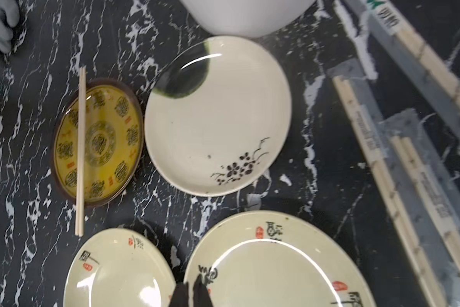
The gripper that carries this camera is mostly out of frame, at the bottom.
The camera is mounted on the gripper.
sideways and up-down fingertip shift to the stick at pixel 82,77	Left 148 mm, up 16 mm.
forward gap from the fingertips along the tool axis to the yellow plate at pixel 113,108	254 mm.
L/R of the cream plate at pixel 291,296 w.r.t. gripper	Right.
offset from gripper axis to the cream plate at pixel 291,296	Right 77 mm, down 110 mm.
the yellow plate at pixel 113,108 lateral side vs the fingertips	Left.
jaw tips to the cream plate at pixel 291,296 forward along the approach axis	81 mm.
